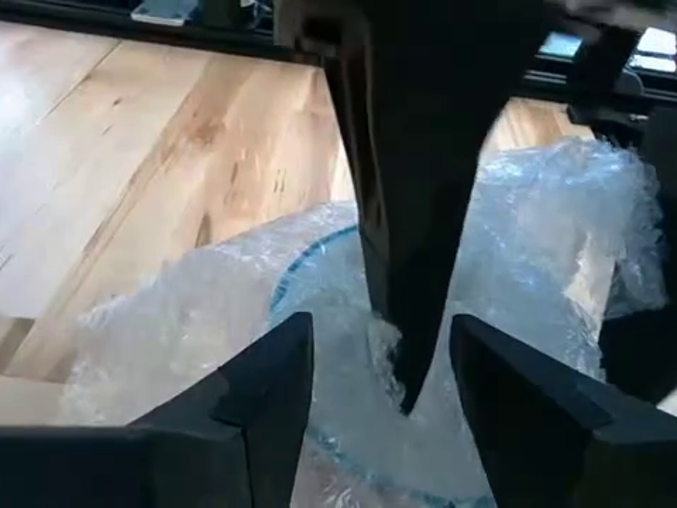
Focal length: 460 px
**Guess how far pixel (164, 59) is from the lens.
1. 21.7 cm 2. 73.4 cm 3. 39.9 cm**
3

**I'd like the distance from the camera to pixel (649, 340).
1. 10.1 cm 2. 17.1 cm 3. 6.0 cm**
1

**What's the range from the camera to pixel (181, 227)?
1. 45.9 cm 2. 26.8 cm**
2

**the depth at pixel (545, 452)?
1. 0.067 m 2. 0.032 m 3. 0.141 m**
1

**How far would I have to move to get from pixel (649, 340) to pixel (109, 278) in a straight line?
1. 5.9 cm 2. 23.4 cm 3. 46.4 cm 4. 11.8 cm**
2

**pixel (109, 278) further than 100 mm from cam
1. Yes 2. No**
1

